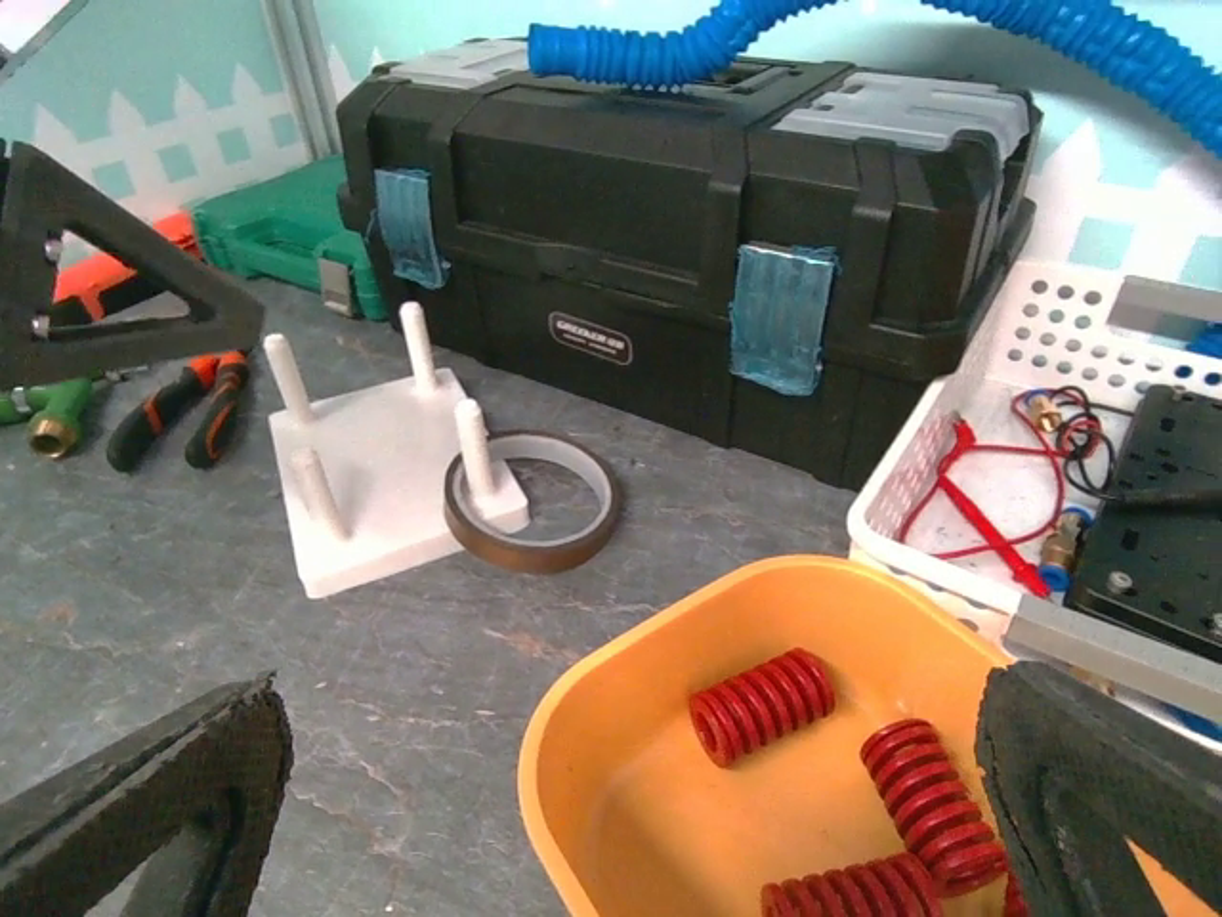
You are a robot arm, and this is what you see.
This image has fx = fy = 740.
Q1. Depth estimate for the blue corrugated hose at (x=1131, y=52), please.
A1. about 36.9 cm

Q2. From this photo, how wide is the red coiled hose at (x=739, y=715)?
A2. about 2.6 cm

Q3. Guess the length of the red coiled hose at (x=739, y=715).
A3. about 5.6 cm

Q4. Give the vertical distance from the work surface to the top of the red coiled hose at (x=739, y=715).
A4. about 3.1 cm

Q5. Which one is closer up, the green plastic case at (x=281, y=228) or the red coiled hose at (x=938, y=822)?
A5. the red coiled hose

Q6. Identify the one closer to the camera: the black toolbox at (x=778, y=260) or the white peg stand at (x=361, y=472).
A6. the black toolbox

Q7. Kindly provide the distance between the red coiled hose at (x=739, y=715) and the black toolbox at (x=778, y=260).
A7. about 20.1 cm

